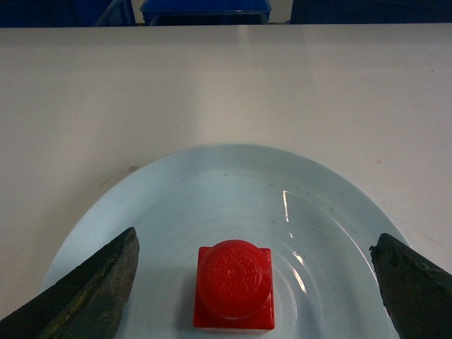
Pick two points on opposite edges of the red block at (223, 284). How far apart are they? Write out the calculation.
Physical size ≈ 2.7 cm
Opposite edges: (196, 283), (273, 286)
Size in pixels = √((273 − 196)² + (286 − 283)²) = 77 px
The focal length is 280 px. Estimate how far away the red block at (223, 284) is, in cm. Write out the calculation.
Depth = focal length × physical size / size in pixels = 280 × 2.7 / 77 = 9.8 cm
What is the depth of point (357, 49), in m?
0.268
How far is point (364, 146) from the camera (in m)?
0.202
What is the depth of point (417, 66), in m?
0.255
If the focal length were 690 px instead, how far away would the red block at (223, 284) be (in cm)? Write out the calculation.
Depth = focal length × physical size / size in pixels = 690 × 2.7 / 77 = 24.2 cm
